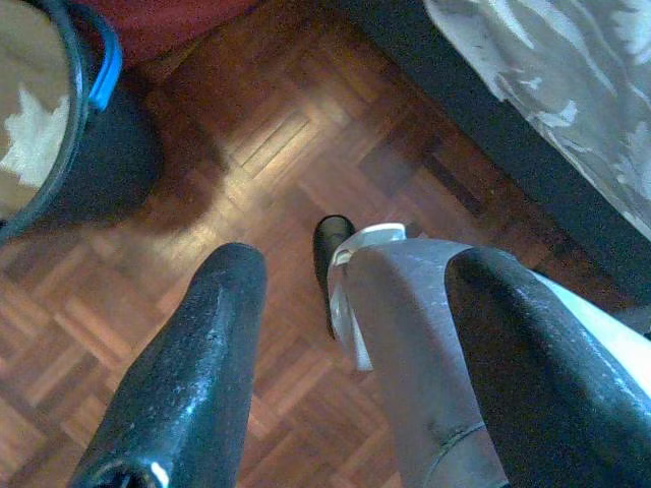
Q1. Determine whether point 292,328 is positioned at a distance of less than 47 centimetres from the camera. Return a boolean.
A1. false

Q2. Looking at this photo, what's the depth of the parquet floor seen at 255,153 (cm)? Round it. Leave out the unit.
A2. 63

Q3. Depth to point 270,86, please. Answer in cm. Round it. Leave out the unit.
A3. 62

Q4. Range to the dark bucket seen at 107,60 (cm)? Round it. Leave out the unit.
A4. 37

